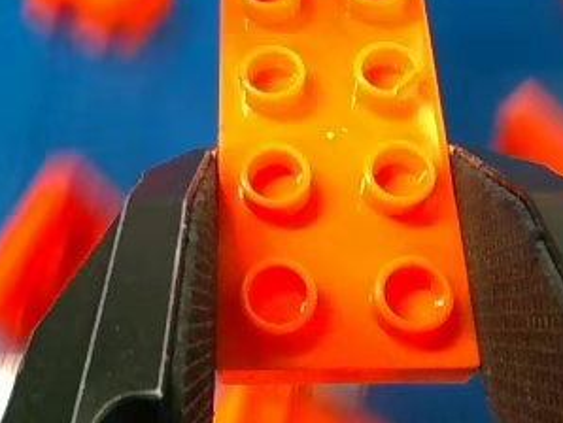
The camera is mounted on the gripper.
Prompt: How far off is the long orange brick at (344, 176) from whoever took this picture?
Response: 3.8 inches.

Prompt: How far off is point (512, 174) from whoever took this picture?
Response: 3.3 inches.

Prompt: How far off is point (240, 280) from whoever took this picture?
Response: 3.6 inches.

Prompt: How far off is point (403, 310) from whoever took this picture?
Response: 3.5 inches.

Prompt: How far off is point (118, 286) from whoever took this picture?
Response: 2.7 inches.

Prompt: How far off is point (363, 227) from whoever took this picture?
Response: 3.6 inches.

